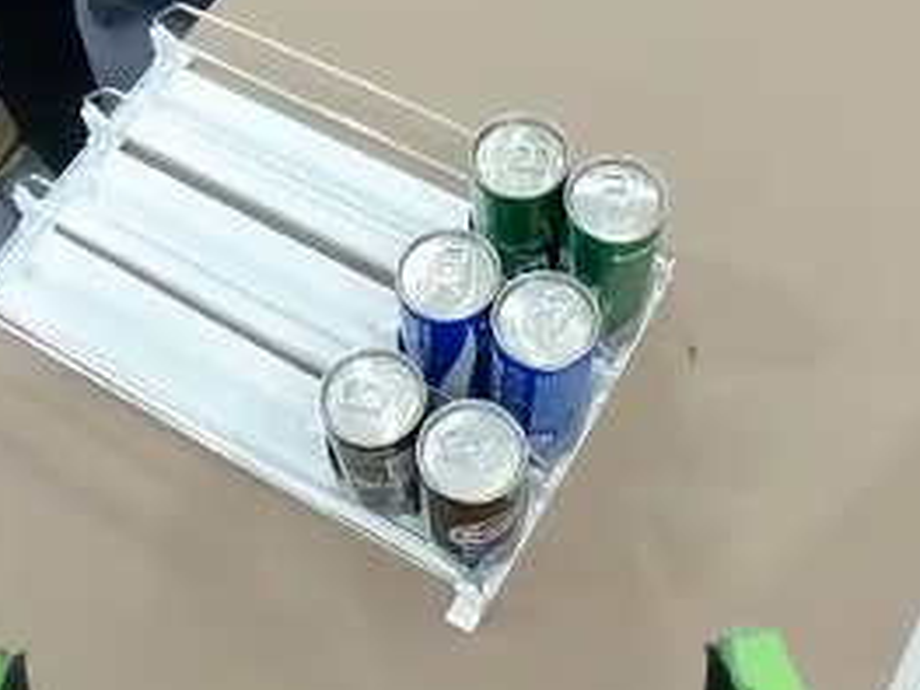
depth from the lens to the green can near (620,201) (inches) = 24.4
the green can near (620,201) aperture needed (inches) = 1.9
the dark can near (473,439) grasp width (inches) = 1.9
